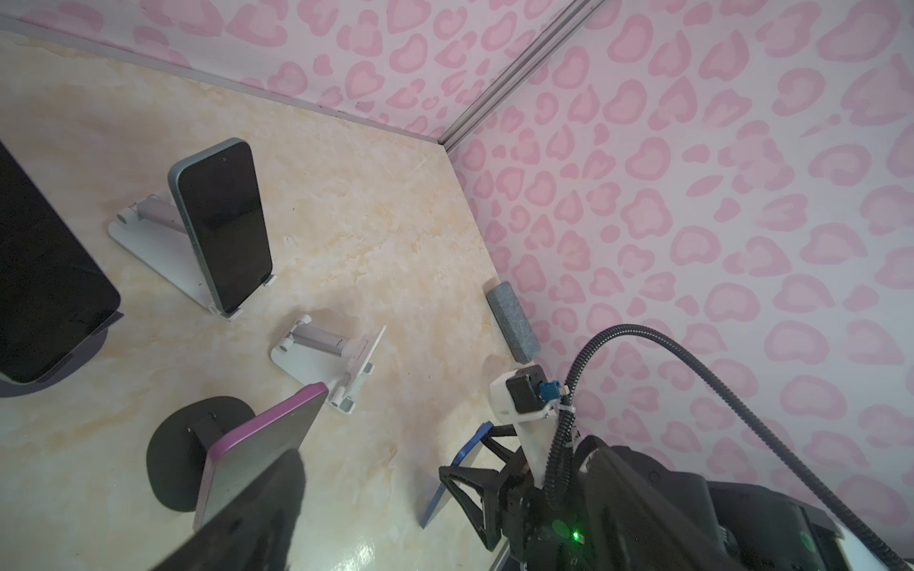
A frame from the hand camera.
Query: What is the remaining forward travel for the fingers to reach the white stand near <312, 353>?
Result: Something like 23.5 cm.
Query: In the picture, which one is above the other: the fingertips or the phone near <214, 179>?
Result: In the picture, the phone near <214, 179> is above the fingertips.
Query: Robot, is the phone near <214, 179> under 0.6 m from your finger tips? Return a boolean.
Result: True
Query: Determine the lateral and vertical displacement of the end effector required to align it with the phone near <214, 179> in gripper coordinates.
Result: In the gripper's frame, pointing the fingers straight at the phone near <214, 179> calls for a shift of 17.8 cm to the left and 4.5 cm up.
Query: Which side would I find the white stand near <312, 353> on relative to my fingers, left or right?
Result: Left, as far as I can tell.
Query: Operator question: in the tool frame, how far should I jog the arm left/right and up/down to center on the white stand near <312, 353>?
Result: Shift 15.5 cm to the left and 14.6 cm down.
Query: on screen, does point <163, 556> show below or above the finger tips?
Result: Point <163, 556> appears below the finger tips in the picture.
